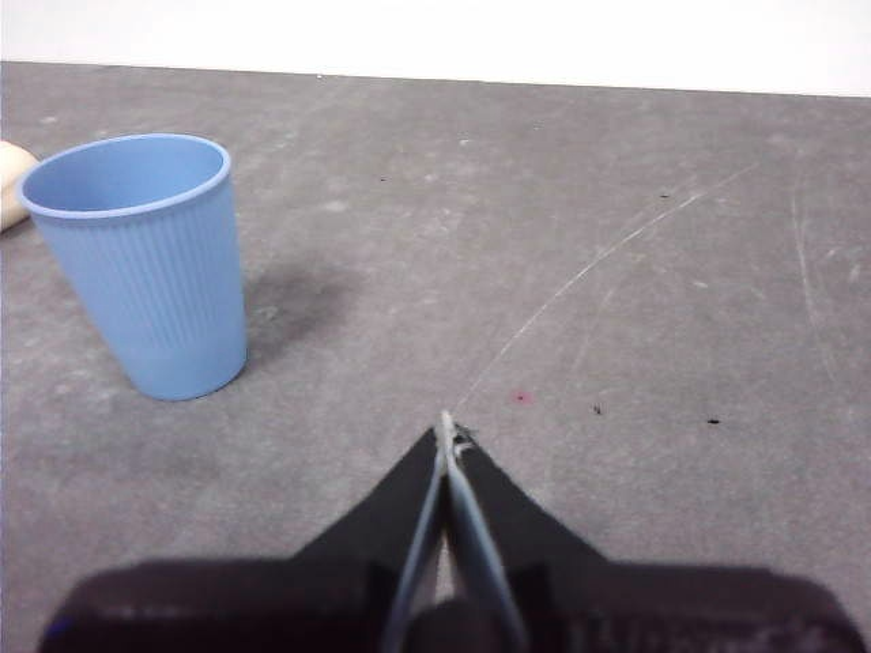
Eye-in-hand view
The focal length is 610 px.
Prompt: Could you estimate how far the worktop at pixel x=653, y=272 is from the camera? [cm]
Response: 38.2cm

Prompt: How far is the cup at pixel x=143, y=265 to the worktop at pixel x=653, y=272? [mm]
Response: 285mm

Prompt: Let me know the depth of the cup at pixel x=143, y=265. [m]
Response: 0.241m

